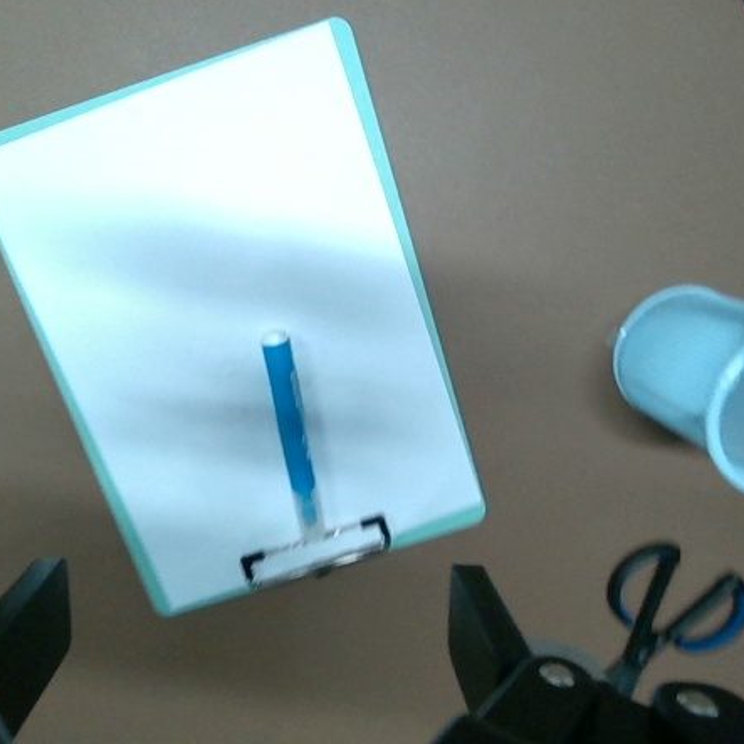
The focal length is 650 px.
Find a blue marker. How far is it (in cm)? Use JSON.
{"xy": [276, 341], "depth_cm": 37.4}
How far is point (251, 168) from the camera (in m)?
0.359
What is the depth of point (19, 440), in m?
0.393
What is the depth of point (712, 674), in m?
0.449
